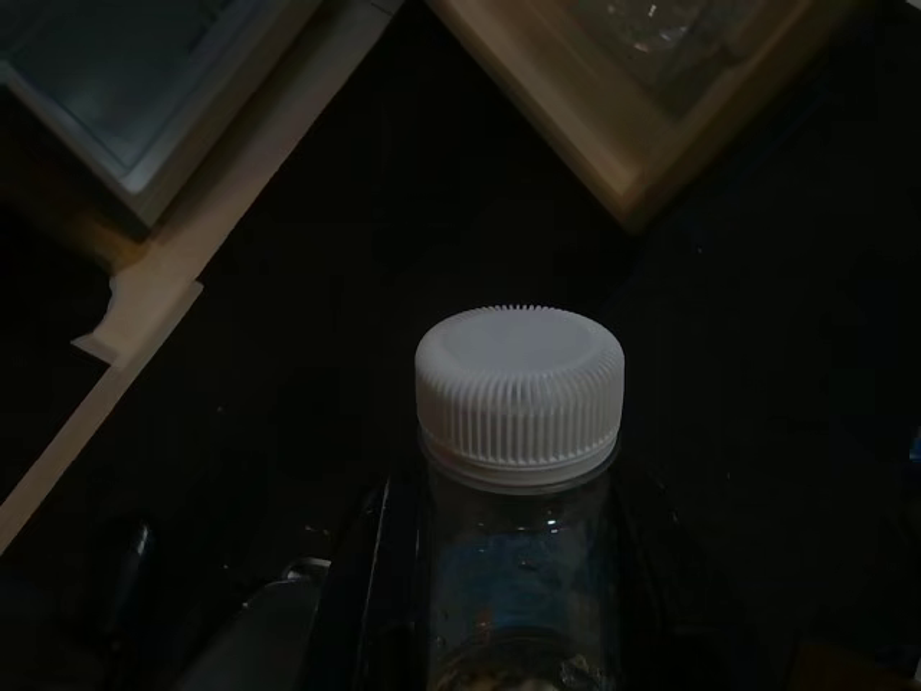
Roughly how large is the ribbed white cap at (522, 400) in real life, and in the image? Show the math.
Actual size: about 2.7 cm
Opposite edges: (416, 400), (622, 400)
Size in the image = 622 - 416 = 206 px
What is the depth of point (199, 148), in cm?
55.2
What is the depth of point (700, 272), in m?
0.602
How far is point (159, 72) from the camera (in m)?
0.508
